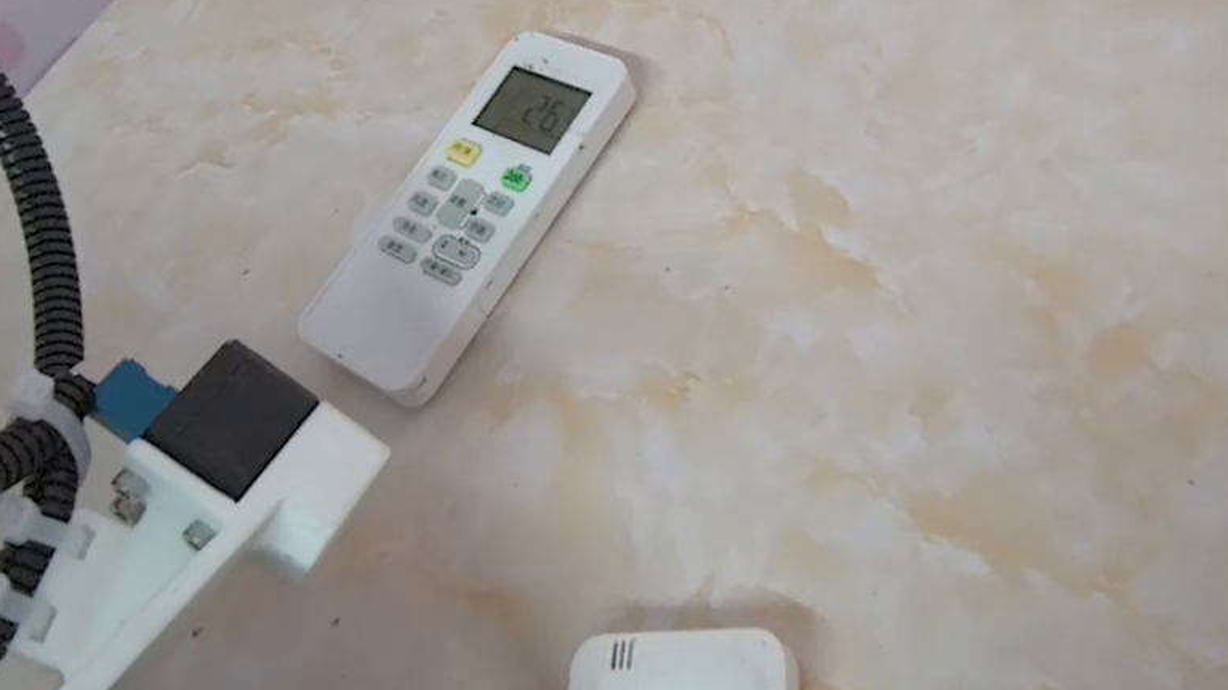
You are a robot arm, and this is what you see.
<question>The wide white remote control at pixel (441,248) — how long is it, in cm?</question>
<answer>13.0 cm</answer>
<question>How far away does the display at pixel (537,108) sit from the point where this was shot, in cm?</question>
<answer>37.3 cm</answer>
